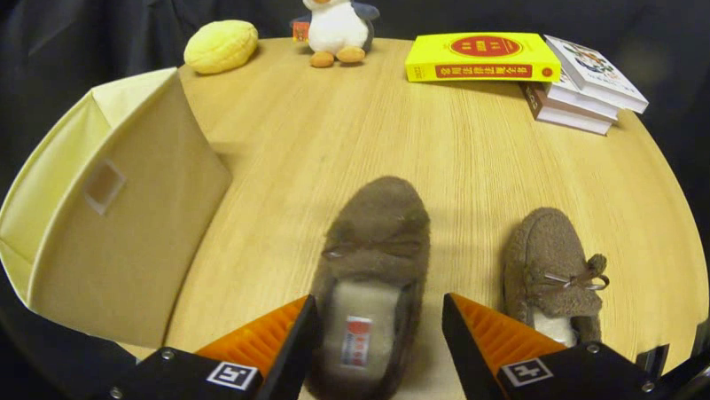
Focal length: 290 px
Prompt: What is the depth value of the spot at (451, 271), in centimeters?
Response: ~24.8 centimeters

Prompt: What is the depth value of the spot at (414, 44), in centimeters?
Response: ~47.4 centimeters

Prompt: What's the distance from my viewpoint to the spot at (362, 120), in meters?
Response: ~0.390 meters

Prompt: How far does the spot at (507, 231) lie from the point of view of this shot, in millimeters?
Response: ~264 millimeters

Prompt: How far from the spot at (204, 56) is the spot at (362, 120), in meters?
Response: ~0.387 meters

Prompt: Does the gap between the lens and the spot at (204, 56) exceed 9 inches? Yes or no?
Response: yes

